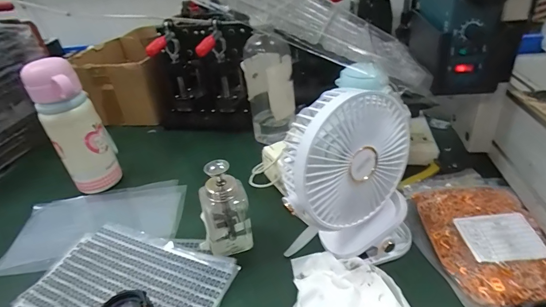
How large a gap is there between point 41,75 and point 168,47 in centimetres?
26.4

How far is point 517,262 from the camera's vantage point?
1.167 ft

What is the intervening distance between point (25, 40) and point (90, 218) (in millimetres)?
468

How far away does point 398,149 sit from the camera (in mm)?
370

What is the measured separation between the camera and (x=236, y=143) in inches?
27.44

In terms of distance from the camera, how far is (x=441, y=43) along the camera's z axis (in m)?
0.420

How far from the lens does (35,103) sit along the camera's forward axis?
0.479 m

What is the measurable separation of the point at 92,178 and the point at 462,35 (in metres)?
0.586

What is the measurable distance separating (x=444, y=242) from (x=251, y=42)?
1.384 feet

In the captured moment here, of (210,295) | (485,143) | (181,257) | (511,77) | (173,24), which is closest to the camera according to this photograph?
(210,295)

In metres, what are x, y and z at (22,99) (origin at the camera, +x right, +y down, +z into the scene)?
(-0.529, -0.114, 0.696)

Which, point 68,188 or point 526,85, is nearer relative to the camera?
point 526,85

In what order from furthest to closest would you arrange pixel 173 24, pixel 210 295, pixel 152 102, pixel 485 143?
pixel 152 102 → pixel 173 24 → pixel 485 143 → pixel 210 295

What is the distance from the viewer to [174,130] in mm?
748

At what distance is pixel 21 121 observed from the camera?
0.700 meters

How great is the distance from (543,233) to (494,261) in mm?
85

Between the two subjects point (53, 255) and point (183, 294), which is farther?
point (53, 255)

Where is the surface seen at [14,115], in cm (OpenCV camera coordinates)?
(-54.4, -7.9, 69.4)

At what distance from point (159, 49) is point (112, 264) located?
16.94 inches

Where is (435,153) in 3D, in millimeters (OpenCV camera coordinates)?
(273, 0, 555)

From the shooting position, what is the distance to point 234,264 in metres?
0.395

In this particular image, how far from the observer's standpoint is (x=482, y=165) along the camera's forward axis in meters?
0.510
